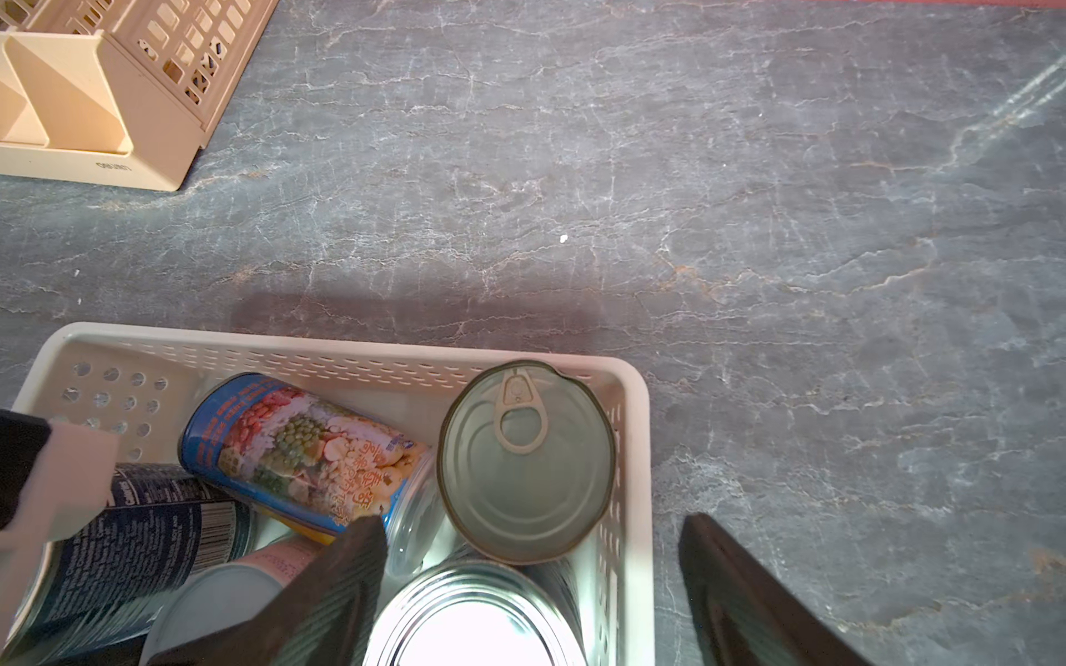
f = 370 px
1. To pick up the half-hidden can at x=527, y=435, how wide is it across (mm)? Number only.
73
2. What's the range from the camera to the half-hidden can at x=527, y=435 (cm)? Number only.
15.5
